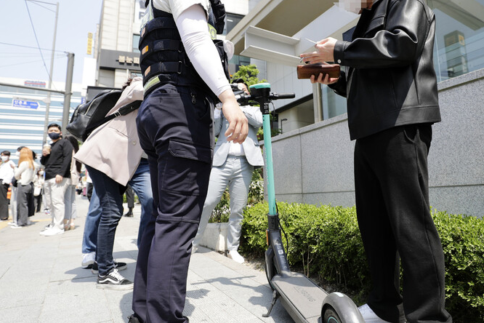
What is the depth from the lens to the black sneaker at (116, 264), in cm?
361.1
